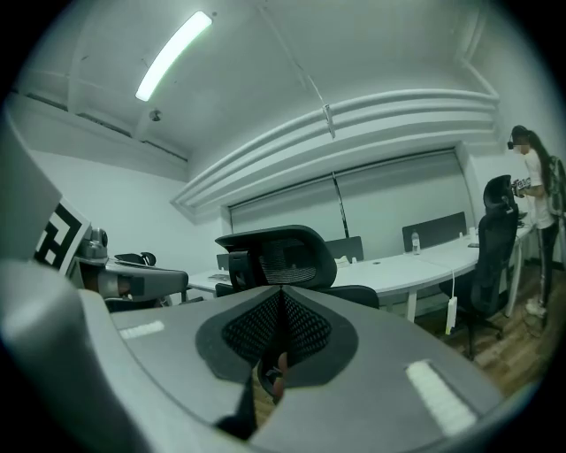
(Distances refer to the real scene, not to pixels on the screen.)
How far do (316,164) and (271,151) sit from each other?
50.8 cm

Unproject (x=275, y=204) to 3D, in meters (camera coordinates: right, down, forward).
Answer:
(-0.115, -0.260, 1.820)

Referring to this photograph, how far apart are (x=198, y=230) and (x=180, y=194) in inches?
31.44

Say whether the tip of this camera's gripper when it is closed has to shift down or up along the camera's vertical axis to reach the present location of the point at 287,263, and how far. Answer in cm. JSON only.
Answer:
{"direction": "down", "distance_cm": 3.5}

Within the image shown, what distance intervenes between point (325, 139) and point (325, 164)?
0.866ft

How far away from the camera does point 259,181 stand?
173.2cm

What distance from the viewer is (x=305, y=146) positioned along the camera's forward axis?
52.26 inches

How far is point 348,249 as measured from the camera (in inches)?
45.05

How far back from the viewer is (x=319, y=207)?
1.562 metres

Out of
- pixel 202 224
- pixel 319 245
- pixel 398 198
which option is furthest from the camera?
pixel 202 224

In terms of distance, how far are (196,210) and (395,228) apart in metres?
3.155

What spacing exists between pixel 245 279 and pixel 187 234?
2.560 meters

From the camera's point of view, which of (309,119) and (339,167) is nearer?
(309,119)

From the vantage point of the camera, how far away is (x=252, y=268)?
26.2 cm

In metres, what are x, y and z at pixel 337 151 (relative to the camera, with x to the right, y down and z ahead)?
(0.589, -0.793, 1.313)

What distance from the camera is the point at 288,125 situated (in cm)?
95.9

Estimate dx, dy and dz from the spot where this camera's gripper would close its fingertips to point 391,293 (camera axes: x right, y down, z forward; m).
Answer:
(0.572, 0.314, 0.438)

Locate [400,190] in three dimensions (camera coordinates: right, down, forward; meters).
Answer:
(1.257, -0.357, 1.156)

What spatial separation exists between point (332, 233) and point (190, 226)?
2.460m

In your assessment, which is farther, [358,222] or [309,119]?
[358,222]

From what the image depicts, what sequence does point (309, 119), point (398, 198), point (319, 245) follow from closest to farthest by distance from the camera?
point (319, 245) < point (309, 119) < point (398, 198)

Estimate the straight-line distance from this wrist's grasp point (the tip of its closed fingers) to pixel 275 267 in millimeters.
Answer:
194

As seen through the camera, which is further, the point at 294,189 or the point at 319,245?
the point at 294,189

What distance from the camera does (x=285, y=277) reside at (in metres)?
0.294

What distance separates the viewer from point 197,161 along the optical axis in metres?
2.270

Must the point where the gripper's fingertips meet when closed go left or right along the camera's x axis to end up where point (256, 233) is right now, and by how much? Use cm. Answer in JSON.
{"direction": "left", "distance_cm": 4.6}

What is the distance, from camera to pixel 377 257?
126.3 cm
